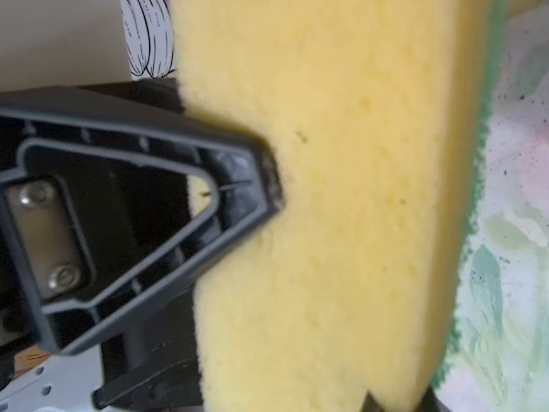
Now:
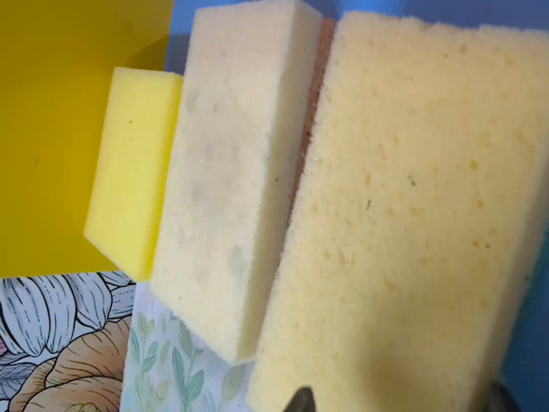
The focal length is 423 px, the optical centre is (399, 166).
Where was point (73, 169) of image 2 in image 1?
out of view
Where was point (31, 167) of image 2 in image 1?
out of view
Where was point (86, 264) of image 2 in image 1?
out of view
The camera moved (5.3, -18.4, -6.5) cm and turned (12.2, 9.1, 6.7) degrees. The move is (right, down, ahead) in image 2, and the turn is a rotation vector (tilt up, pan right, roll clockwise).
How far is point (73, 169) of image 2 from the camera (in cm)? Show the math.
Match in image 1: out of view, so can't triangulate
Depth: about 21.6 cm
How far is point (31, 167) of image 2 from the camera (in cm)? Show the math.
Match in image 1: out of view, so can't triangulate
Depth: about 20.3 cm
